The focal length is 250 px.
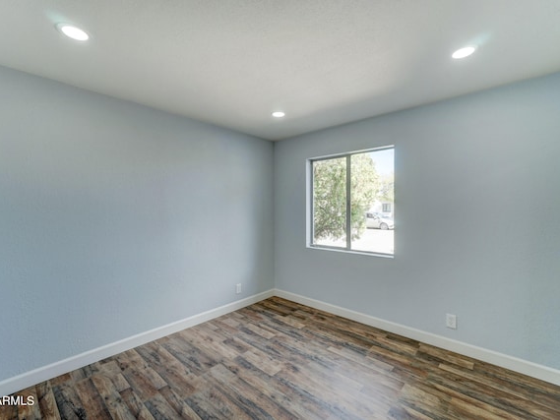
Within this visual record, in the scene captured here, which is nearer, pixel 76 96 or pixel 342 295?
pixel 76 96

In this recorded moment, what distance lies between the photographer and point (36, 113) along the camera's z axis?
80.8 inches

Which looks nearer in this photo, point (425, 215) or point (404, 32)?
point (404, 32)

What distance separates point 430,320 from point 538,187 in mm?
1540

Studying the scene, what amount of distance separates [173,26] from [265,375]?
2638 mm

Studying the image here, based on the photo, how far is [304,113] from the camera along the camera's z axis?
2881 millimetres

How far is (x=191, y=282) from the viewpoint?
303cm

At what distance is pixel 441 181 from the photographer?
99.9 inches

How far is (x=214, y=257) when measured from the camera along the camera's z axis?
328cm

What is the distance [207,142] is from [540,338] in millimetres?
3811

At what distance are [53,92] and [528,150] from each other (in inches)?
160

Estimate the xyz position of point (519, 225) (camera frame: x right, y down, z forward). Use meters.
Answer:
(2.06, 0.14, 2.16)

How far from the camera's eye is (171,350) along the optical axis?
249 cm

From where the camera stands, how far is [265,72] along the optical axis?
2.00 metres

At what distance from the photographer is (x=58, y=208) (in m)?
2.14

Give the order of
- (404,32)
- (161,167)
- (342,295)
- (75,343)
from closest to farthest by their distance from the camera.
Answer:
1. (404,32)
2. (75,343)
3. (161,167)
4. (342,295)

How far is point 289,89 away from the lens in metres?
2.28

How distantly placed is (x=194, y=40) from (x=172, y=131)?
1.45 m

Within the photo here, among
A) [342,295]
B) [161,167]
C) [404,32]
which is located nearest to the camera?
[404,32]

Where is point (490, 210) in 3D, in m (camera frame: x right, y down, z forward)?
(1.92, 0.00, 2.29)

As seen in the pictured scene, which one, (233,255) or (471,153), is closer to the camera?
(471,153)

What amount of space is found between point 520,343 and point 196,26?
347 centimetres

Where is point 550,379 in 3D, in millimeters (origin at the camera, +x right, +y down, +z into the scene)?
(2174, 1360, 2019)
